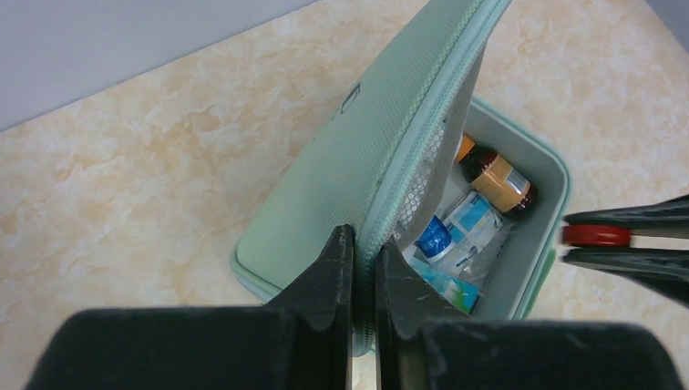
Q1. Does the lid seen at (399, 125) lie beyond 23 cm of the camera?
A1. No.

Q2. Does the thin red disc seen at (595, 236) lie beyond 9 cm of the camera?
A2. Yes.

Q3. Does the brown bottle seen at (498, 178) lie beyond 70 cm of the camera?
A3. No.

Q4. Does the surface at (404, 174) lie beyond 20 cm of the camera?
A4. No.

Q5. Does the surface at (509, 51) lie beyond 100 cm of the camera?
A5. No.

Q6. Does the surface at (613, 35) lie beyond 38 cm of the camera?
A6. Yes.

